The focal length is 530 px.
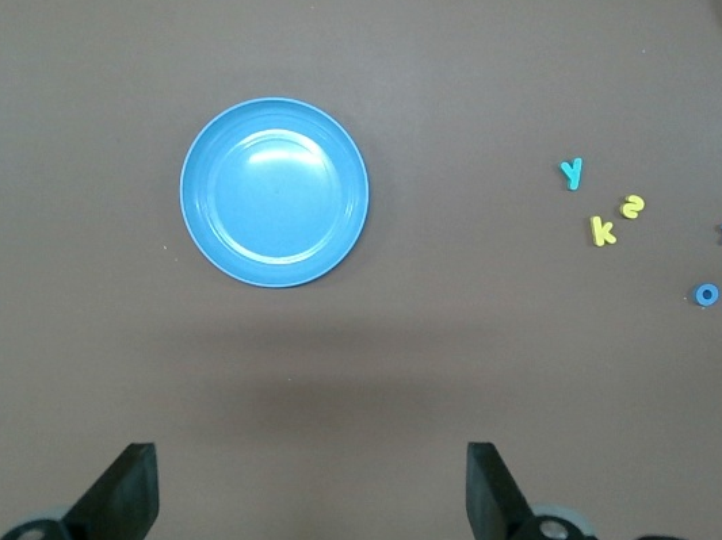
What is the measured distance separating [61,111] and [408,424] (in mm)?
517

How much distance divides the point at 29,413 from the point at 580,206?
0.667m

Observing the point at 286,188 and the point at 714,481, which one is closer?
the point at 286,188

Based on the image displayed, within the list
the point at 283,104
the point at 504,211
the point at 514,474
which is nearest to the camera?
the point at 283,104

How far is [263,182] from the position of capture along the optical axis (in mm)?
560

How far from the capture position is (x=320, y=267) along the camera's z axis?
22.17 inches

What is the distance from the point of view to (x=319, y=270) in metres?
0.562

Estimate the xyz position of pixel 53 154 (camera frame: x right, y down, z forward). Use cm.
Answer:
(-33.5, -12.5, 55.5)

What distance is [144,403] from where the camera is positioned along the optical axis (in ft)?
1.957

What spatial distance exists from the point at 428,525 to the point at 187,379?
33.1 cm

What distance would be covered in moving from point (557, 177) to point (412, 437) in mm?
335

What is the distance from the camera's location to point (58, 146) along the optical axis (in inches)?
21.81

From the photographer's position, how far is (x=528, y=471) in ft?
2.039

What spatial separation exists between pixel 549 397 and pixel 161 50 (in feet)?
1.889

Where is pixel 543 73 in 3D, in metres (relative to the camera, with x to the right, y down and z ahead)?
(0.196, -0.211, 0.560)

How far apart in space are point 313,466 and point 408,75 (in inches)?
17.82

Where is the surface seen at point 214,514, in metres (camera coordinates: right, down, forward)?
(-0.173, 0.289, 0.618)

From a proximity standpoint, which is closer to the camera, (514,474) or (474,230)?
(474,230)

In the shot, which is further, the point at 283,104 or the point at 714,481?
the point at 714,481

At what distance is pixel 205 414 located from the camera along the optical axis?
0.600 m

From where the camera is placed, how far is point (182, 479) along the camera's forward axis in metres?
0.610

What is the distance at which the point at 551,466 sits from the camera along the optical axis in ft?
2.039

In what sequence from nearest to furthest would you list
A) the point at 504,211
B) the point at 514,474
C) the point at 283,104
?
1. the point at 283,104
2. the point at 504,211
3. the point at 514,474
